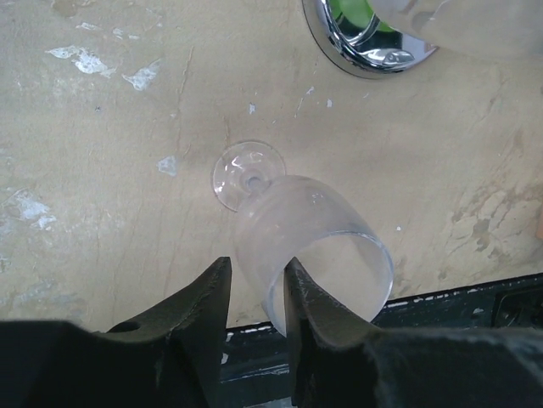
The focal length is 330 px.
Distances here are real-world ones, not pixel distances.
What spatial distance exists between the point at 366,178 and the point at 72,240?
0.277 metres

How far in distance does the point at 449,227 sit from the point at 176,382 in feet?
1.315

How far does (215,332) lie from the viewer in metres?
0.101

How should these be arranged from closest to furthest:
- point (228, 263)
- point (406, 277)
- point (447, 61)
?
point (228, 263) < point (447, 61) < point (406, 277)

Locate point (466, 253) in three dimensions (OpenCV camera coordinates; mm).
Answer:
(242, 59, 416)

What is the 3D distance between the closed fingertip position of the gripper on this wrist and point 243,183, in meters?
0.161

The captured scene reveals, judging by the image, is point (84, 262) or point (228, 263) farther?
point (84, 262)

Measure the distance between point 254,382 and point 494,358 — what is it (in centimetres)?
40.3

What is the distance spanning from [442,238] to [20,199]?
42.6cm

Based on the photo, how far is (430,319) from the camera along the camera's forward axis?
1.421ft

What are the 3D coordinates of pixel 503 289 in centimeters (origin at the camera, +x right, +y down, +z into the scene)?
(31.8, 11.5, 45.5)

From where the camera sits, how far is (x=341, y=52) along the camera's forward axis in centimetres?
26.9

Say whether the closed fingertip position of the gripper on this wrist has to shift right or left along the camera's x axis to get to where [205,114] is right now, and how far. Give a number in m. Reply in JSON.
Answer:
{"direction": "left", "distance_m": 0.049}

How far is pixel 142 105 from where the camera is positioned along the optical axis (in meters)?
0.256

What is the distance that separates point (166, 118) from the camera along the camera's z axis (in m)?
0.265

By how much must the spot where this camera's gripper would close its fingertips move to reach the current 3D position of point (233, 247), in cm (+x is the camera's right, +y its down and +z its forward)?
(-3.3, 1.5, 17.3)

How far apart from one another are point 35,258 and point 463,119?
428mm

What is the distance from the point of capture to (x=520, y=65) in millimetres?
340

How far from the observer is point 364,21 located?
0.263 metres

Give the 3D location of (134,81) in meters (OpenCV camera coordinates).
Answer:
(-0.107, -0.095, 0.249)

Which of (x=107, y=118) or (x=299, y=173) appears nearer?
(x=107, y=118)

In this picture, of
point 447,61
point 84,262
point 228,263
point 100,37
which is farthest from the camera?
point 447,61

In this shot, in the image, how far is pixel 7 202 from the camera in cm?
25.4

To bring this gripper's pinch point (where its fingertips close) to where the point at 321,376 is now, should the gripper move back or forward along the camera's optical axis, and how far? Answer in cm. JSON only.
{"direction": "back", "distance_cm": 9.7}

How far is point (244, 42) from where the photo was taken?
0.855ft

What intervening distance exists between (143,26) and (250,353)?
0.330 metres

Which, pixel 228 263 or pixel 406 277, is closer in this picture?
pixel 228 263
